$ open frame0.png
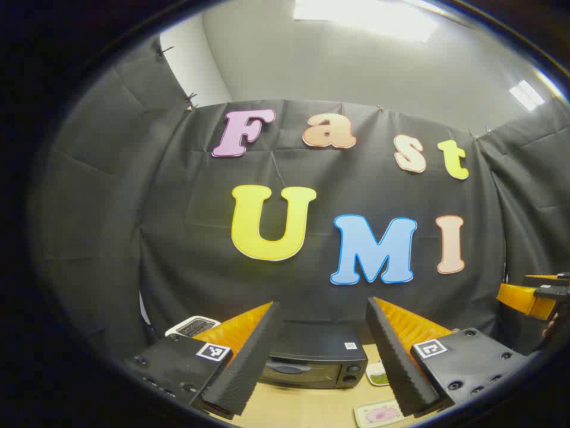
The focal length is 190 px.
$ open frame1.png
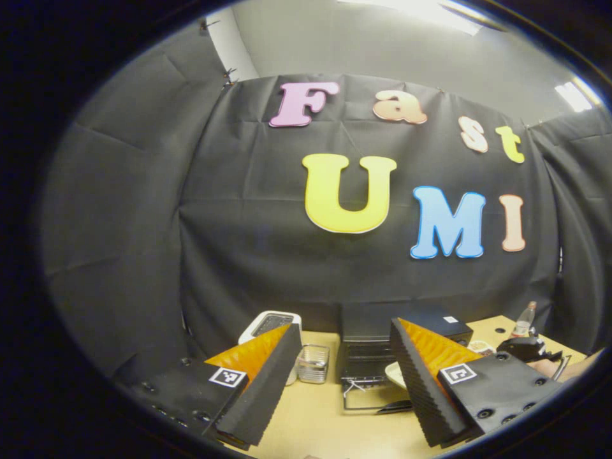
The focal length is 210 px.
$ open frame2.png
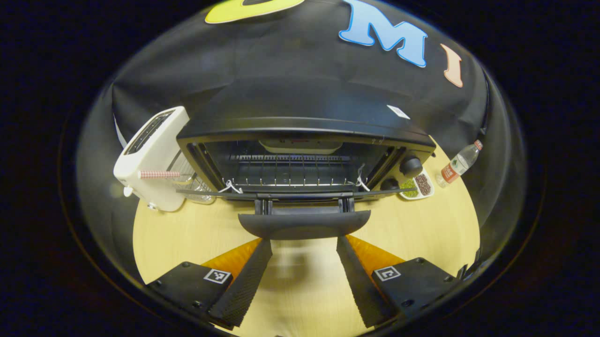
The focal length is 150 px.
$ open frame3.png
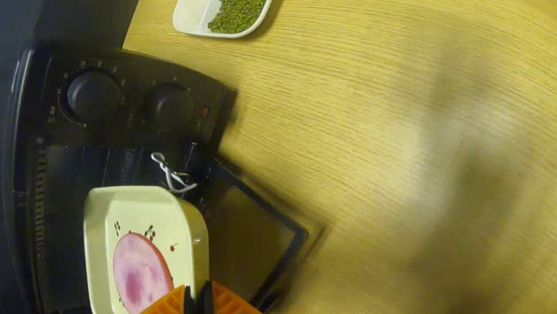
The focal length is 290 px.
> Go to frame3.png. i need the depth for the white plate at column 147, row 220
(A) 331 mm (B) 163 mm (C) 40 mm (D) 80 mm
(B) 163 mm
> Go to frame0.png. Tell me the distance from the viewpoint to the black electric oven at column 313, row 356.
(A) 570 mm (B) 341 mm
(B) 341 mm
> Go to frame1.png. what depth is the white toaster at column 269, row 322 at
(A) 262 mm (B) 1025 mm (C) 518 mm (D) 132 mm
(C) 518 mm
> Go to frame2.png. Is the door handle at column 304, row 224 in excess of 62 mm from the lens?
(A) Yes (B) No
(A) Yes
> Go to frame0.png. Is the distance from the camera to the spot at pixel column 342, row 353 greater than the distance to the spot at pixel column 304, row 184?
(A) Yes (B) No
(B) No
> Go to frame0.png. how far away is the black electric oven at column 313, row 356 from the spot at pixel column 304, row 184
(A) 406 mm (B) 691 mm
(B) 691 mm
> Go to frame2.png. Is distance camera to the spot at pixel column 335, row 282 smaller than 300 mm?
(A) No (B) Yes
(B) Yes
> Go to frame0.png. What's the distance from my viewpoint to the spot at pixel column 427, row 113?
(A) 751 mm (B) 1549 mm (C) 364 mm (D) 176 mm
(B) 1549 mm
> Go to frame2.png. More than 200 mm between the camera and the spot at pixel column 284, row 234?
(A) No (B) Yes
(A) No
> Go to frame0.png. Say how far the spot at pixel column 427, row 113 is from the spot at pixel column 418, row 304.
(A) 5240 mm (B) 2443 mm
(B) 2443 mm
